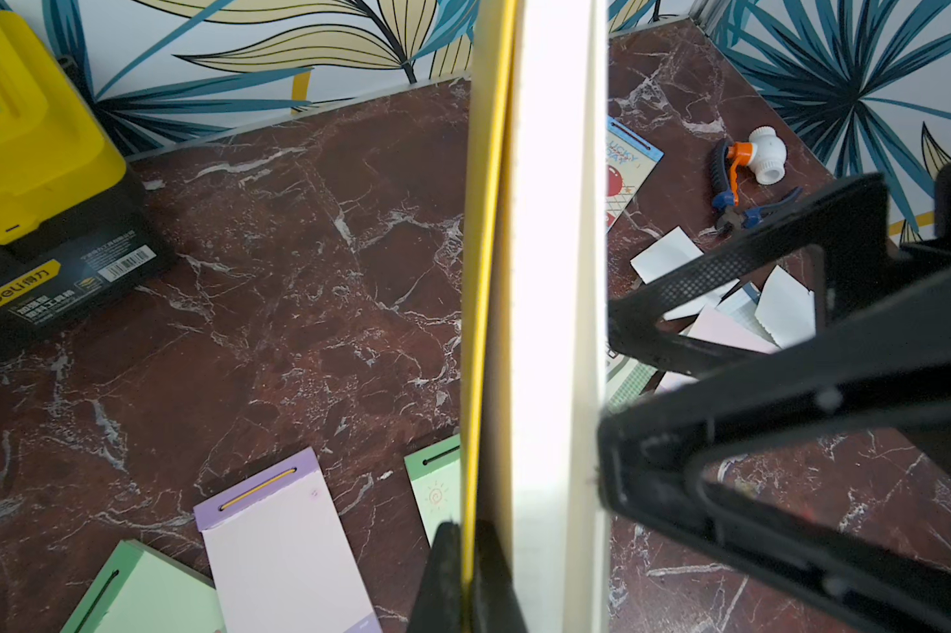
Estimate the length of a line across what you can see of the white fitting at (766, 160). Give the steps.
Actual size ≈ 7.7 cm
Edge pixels: (765, 185), (768, 126)
Size in the image = sqrt((768 - 765)^2 + (185 - 126)^2) = 59 px
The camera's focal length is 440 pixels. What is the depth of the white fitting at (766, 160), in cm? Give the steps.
Depth = focal length * actual size / size in the image = 440 * 7.7 / 59 = 57.4 cm
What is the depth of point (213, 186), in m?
0.477
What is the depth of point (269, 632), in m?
0.302
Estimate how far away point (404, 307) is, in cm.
44.7
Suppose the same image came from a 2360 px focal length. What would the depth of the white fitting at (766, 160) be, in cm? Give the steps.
Depth = focal length * actual size / size in the image = 2360 * 7.7 / 59 = 308.0 cm
